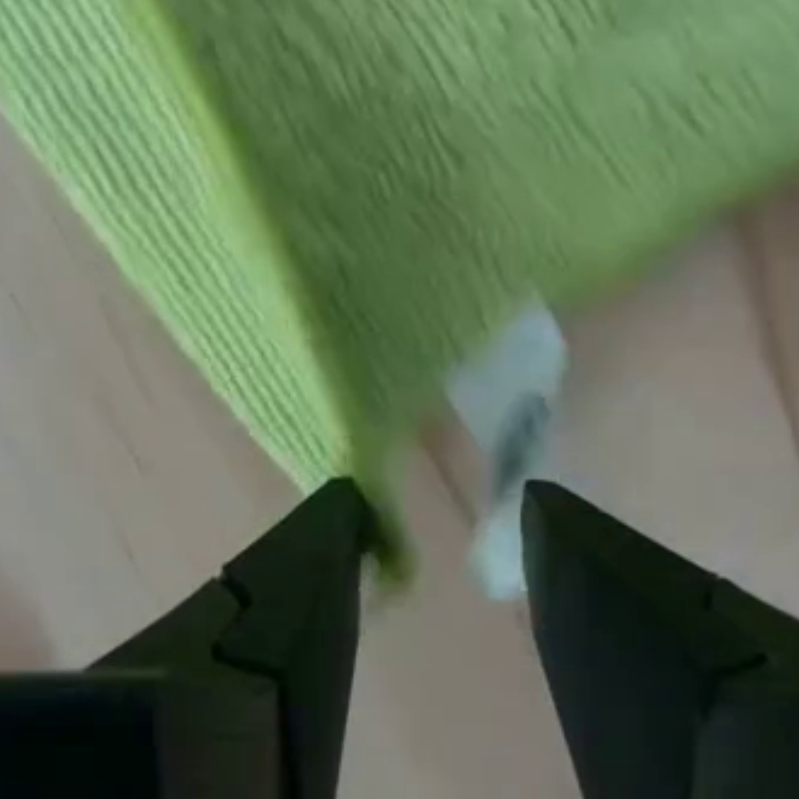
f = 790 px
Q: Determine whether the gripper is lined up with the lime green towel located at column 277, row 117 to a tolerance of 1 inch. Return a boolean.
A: false
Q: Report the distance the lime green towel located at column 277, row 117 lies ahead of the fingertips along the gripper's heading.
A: 22 millimeters or so.
